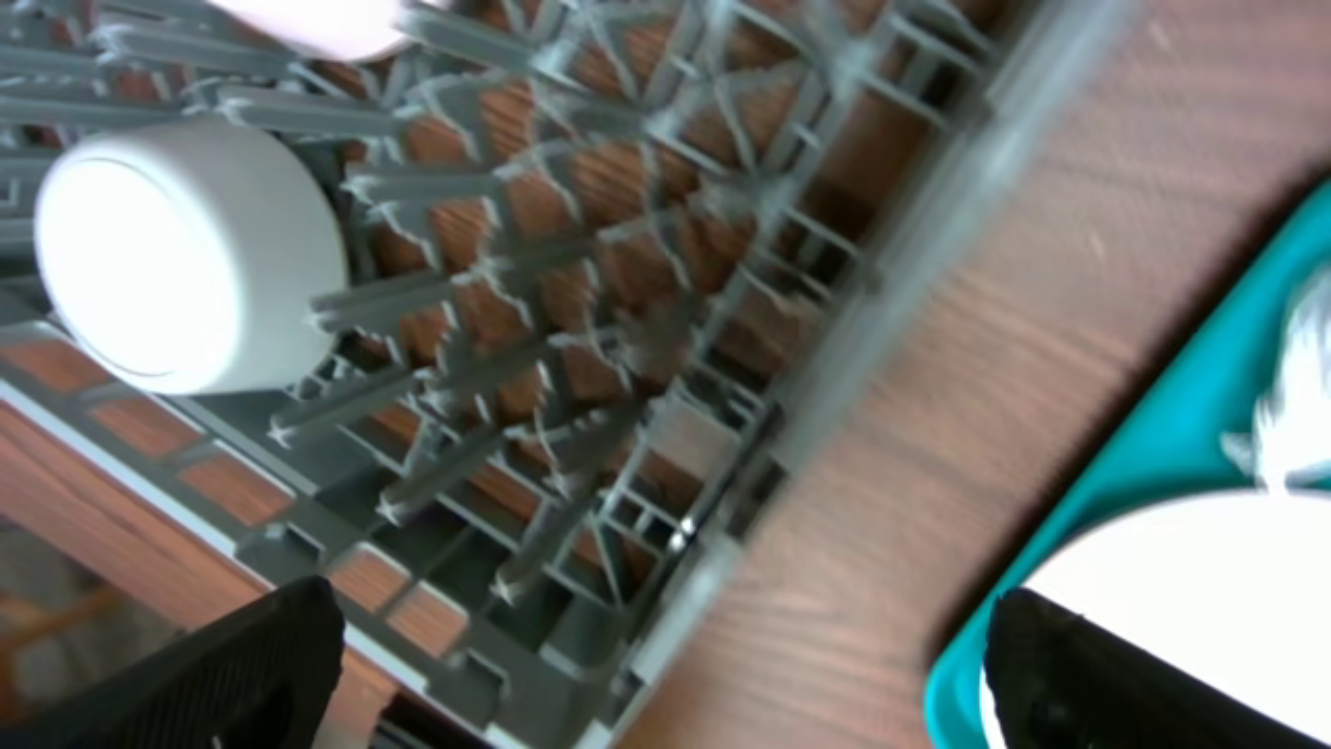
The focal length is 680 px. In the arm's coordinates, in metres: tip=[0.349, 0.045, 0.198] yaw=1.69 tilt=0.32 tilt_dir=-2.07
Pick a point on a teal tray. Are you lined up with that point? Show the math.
Teal tray: at (1161, 460)
Going straight down, the gripper lands at: (790, 335)
Error right in the picture ≈ 0.144 m
Error up in the picture ≈ -0.041 m
Picture right, in the arm's axes = (cos(yaw), sin(yaw)) = (cos(1.69), sin(1.69)) = (-0.119, 0.993)
Picture up, in the arm's axes = (-sin(yaw), cos(yaw)) = (-0.993, -0.119)
Move = error right × picture right + error up × picture up = 0.144 × (-0.119, 0.993) + (-0.041) × (-0.993, -0.119) = (0.024, 0.148) m
Goal = tip + move = (0.349, 0.045) + (0.024, 0.148) = (0.373, 0.193) m
Distance to move = √(0.024² + 0.148²) = 0.150 m
Lined up (within 0.02 m)? 0.150 ≥ 0.02, so no
